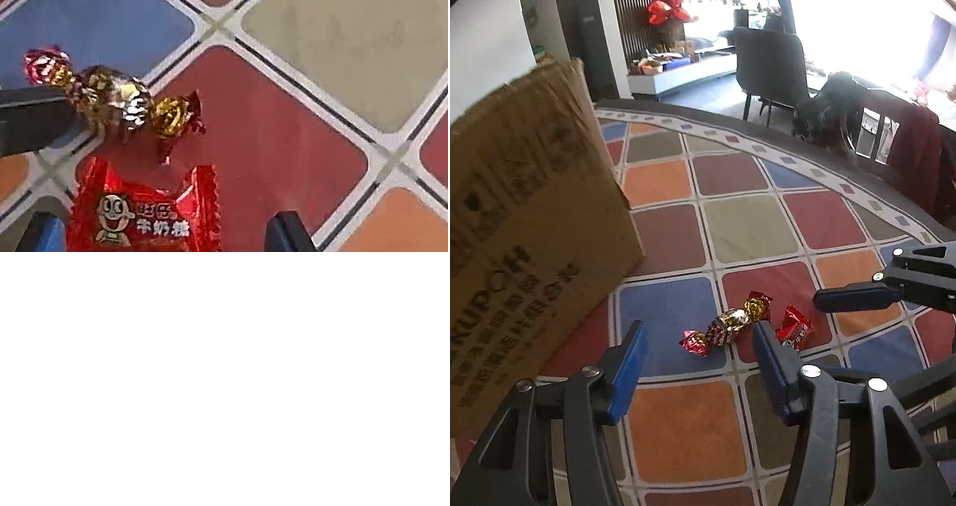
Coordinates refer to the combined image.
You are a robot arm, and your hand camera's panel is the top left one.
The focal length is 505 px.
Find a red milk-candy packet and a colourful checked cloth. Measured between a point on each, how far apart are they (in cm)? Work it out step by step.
Red milk-candy packet: pixel (145, 219), depth ≈ 12.7 cm
Colourful checked cloth: pixel (361, 15), depth ≈ 16.5 cm
Offset across the image ≈ 9.5 cm
Depth offset = 16.5 - 12.7 = 3.8 cm
Straight-line distance = √(offset across the image² + depth offset²) = √(9.5² + 3.8²) = 10.2 cm
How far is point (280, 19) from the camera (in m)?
0.171
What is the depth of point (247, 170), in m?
0.145
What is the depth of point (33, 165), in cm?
15.9
